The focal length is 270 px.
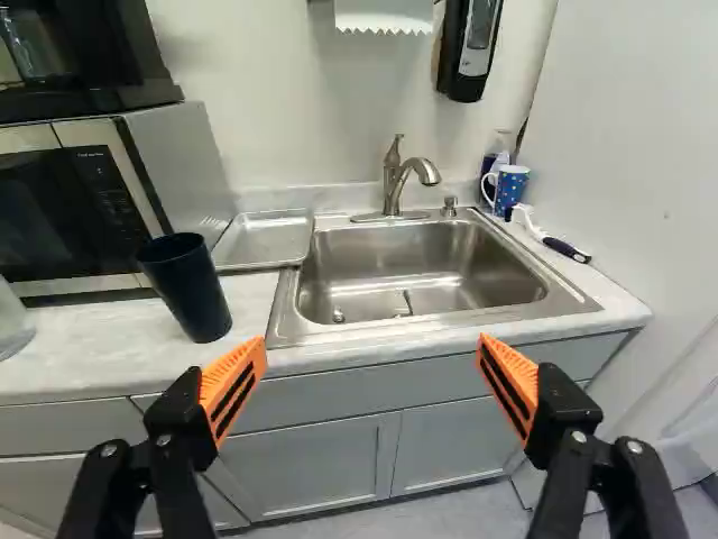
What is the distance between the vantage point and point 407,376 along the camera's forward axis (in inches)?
19.34

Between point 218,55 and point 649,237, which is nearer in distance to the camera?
point 649,237

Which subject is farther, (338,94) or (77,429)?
(338,94)

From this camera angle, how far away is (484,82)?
0.699 m

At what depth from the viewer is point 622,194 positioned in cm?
53.6

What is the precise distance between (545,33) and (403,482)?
135.3 centimetres

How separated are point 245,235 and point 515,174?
2.627 feet

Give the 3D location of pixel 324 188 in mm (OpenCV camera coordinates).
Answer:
(-143, -297, 860)

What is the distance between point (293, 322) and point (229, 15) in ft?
2.434

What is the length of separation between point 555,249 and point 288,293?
66.1 cm

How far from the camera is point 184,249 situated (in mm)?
418

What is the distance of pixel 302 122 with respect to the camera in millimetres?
768

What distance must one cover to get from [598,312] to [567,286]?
79 millimetres

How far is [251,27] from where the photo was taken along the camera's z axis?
633 millimetres

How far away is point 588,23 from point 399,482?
128.2 cm

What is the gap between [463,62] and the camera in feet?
2.159

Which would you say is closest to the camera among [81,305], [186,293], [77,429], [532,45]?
[186,293]

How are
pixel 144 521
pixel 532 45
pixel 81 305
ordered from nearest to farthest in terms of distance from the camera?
pixel 81 305 < pixel 144 521 < pixel 532 45

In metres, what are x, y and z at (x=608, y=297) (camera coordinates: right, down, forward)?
(0.482, 0.033, 0.532)

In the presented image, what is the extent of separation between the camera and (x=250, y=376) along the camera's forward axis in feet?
0.525

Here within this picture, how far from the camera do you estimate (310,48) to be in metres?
0.674

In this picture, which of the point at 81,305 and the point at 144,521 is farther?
the point at 144,521

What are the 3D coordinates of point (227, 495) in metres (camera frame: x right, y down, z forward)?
(-0.367, 0.555, 0.678)
